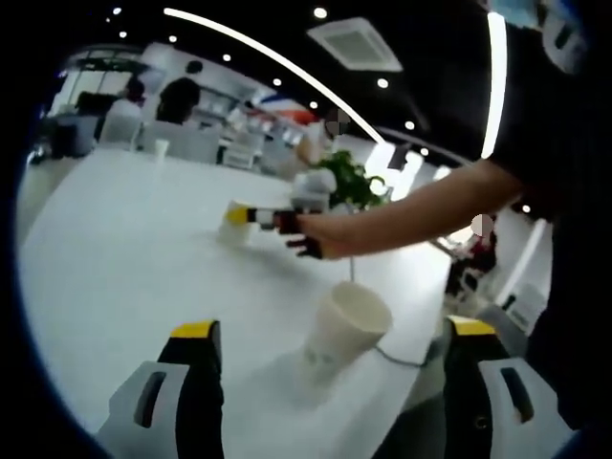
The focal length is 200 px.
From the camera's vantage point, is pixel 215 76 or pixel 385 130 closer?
pixel 215 76

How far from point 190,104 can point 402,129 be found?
449.8cm

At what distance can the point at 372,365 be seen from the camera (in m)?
0.247

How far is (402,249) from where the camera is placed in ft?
3.464

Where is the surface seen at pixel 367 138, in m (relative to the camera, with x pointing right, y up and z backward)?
(1.185, 2.868, -5.443)

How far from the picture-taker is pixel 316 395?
175 millimetres

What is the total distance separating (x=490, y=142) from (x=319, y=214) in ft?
10.859

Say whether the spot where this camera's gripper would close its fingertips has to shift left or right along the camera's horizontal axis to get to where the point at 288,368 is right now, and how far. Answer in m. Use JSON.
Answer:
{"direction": "left", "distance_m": 0.043}

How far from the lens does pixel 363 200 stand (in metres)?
0.860

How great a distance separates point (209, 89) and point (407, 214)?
507.4 cm

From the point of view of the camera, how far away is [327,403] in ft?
0.556

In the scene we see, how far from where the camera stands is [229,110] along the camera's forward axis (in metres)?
3.648

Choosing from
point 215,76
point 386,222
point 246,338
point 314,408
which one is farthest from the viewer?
point 215,76

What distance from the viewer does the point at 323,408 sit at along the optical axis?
0.161m

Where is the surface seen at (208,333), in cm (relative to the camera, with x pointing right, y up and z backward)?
(-5.8, -4.8, -7.9)

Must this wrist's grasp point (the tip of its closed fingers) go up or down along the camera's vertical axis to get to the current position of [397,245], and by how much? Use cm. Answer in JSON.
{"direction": "up", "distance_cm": 3.6}

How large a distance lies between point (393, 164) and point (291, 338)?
93.09 inches

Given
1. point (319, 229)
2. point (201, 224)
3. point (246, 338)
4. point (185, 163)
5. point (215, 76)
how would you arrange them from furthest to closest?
point (215, 76)
point (185, 163)
point (201, 224)
point (319, 229)
point (246, 338)

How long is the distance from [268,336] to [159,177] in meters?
0.628

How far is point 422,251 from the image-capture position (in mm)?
1262

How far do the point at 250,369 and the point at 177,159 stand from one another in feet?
3.427

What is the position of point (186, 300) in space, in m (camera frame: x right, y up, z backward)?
(-0.181, -0.084, -0.207)

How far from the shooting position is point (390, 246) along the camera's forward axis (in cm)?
30.0

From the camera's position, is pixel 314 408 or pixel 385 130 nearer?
pixel 314 408

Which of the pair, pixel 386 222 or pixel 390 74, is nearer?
pixel 386 222

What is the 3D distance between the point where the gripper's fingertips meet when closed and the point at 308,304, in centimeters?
21.3

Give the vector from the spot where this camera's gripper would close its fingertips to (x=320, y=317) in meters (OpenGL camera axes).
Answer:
(-0.003, -0.024, -0.051)
